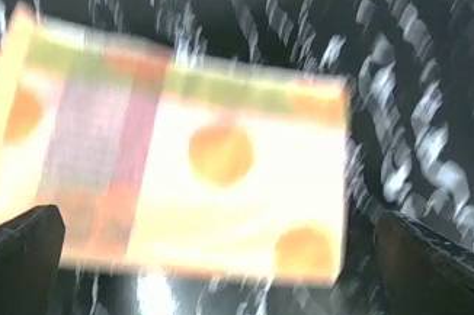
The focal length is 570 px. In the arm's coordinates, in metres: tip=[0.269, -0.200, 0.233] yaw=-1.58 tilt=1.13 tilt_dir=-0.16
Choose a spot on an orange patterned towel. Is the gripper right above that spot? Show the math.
Orange patterned towel: pixel (173, 164)
Spot straight below the gripper: (119, 265)
Gap right in the picture ≈ 0.030 m
Gap up in the picture ≈ 0.063 m
Picture right, in the arm's axes = (cos(yaw), sin(yaw)) = (cos(-1.58), sin(-1.58)) = (-0.009, -1.000)
Picture up, in the arm's axes = (-sin(yaw), cos(yaw)) = (1.000, -0.009)
Move = gap right · picture right + gap up · picture up = 0.030 · (-0.009, -1.000) + 0.063 · (1.000, -0.009) = (0.063, -0.031) m
Goal = tip + move = (0.269, -0.200) + (0.063, -0.031) = (0.332, -0.231) m
Length of the move = √(0.063² + (-0.031)²) = 0.070 m
Lined up (within 0.02 m)? 0.070 ≥ 0.02, so no
